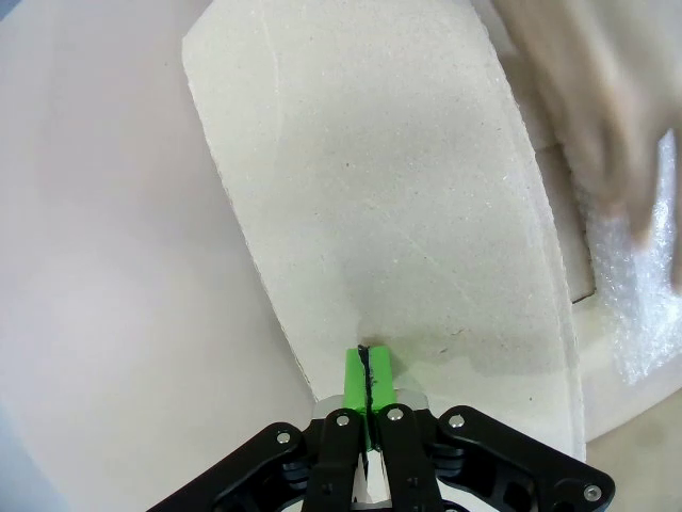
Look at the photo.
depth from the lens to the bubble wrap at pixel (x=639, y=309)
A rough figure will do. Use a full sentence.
The photo places the bubble wrap at pixel (x=639, y=309) at a depth of 204 mm.

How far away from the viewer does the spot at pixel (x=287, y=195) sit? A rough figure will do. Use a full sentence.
From the lens, the spot at pixel (x=287, y=195) is about 153 mm away.

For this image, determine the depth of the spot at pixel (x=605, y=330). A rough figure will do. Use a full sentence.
From where the picture was taken, the spot at pixel (x=605, y=330) is about 208 mm away.

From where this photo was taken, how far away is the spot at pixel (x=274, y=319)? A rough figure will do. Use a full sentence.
The spot at pixel (x=274, y=319) is at a depth of 225 mm.

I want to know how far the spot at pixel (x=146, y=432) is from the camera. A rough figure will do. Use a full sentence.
The distance from the camera to the spot at pixel (x=146, y=432) comes out to 255 mm.

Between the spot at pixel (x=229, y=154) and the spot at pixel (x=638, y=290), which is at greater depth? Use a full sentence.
When the spot at pixel (x=229, y=154) and the spot at pixel (x=638, y=290) are compared by camera distance, the farther is the spot at pixel (x=638, y=290).

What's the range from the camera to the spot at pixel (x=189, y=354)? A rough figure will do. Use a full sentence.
The photo places the spot at pixel (x=189, y=354) at a depth of 236 mm.

